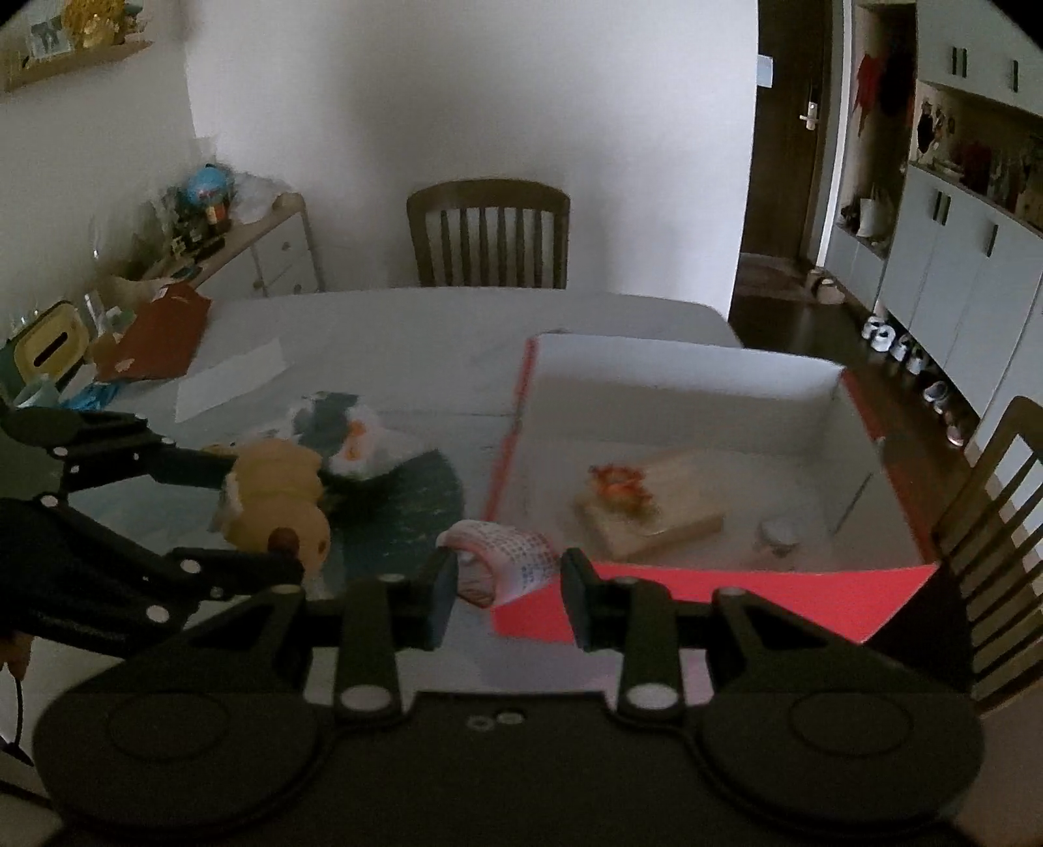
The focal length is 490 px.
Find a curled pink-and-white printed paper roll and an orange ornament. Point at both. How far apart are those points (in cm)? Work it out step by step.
Curled pink-and-white printed paper roll: pixel (502, 558), depth ≈ 14.6 cm
Orange ornament: pixel (643, 499), depth ≈ 34.7 cm
Difference in the image plane ≈ 9.9 cm
Depth difference = 34.7 - 14.6 = 20.1 cm
Total distance = √(difference in the image plane² + depth difference²) = √(9.9² + 20.1²) = 22.4 cm
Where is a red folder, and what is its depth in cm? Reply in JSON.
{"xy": [160, 333], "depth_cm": 62.5}
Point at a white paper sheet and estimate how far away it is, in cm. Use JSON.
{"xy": [229, 382], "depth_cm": 57.4}
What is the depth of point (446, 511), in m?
0.403
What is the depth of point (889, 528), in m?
0.257
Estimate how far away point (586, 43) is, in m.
0.898
